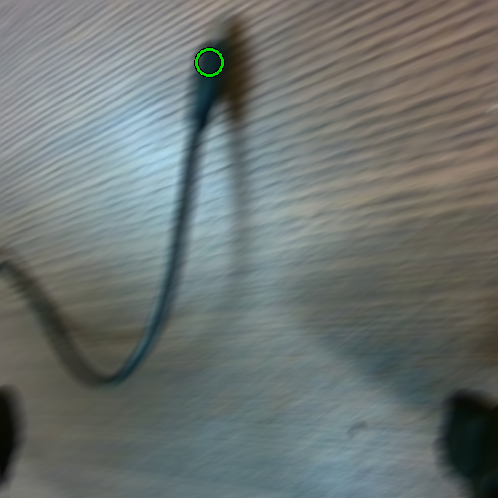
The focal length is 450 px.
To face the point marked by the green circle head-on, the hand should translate 0.3 inches left and 2.6 inches up.
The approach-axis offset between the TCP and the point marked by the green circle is 2.3 inches.
